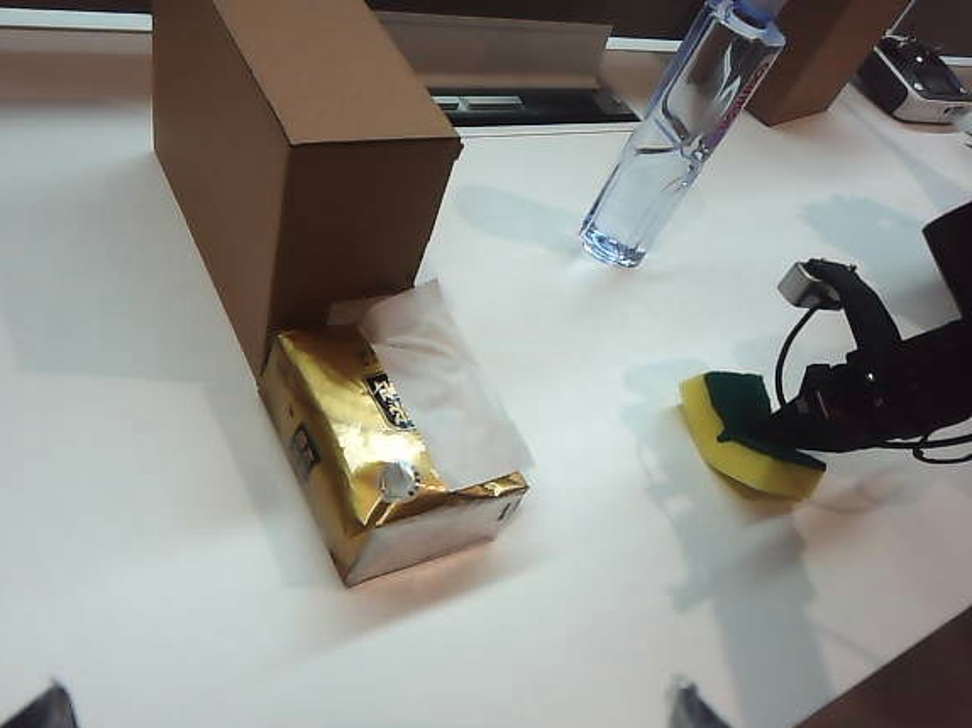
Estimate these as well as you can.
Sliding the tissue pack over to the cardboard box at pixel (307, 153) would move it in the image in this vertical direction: up.
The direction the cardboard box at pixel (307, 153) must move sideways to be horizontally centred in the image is right.
